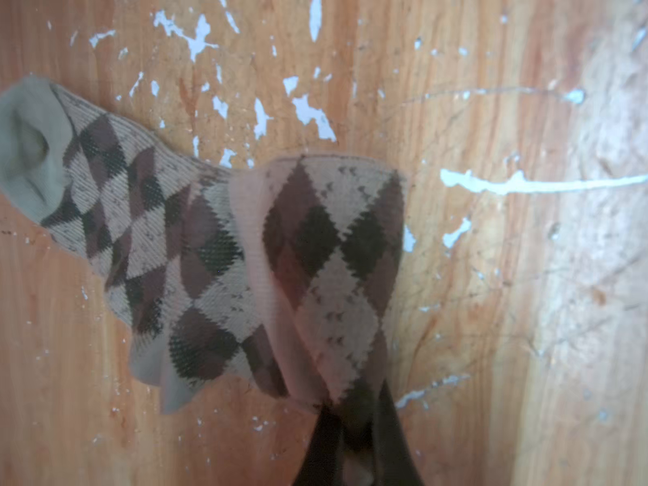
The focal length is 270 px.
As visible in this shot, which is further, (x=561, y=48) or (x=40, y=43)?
(x=40, y=43)

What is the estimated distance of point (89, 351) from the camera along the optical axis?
20.5cm

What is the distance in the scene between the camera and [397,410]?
100 millimetres

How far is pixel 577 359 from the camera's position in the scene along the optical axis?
0.071 meters

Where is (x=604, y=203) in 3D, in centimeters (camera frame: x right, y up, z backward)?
(7.4, 1.0, -6.4)

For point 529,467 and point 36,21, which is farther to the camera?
point 36,21

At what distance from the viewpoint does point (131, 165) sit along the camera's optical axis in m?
0.138

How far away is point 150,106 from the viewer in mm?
143

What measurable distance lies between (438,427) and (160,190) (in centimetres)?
14.3

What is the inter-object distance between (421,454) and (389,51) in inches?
5.19

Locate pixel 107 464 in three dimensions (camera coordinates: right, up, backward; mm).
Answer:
(-149, -143, -213)

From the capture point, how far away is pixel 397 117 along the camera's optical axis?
0.086m

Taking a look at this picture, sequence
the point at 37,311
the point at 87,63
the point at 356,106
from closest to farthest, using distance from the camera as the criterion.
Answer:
1. the point at 356,106
2. the point at 87,63
3. the point at 37,311

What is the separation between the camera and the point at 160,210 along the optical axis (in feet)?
0.423

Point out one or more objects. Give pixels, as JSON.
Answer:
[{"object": "argyle sock", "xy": [194, 253]}]

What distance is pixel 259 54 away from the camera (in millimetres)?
109

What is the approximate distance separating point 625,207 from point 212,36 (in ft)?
0.511

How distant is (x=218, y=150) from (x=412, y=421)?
0.130m
